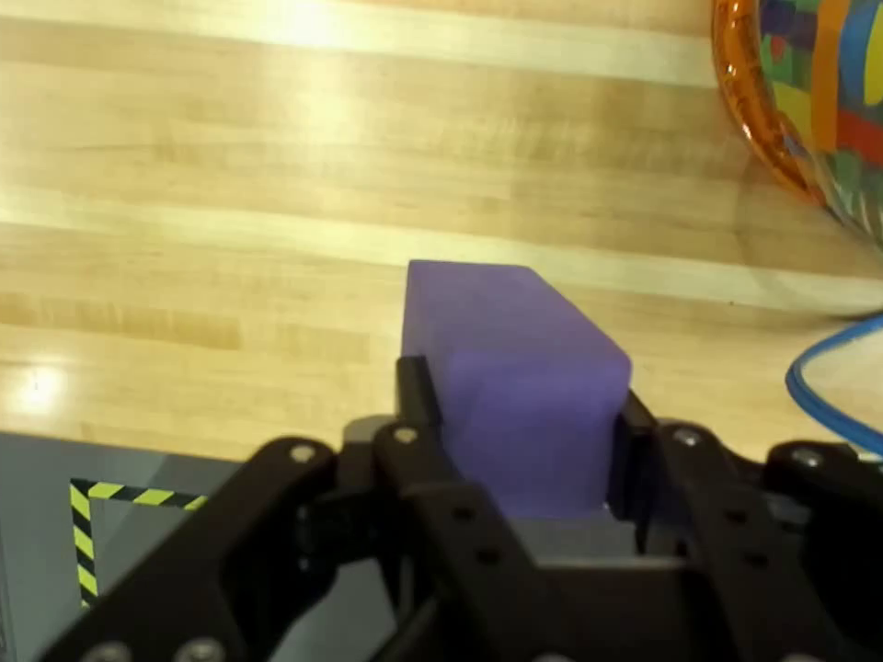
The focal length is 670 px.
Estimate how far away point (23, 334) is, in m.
0.507
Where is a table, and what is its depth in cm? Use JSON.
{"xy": [164, 248], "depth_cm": 47.0}
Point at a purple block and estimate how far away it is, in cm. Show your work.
Pixel: (509, 349)
Opposite edges: (433, 385), (625, 400)
Size in pixels = √((625 - 433)² + (400 - 385)²) = 193 px
Real size ≈ 4.0 cm
Distance = focal length × real size / size in pixels = 670 × 4.0 / 193 = 13.9 cm
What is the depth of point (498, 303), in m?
0.172
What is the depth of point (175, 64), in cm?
42.0
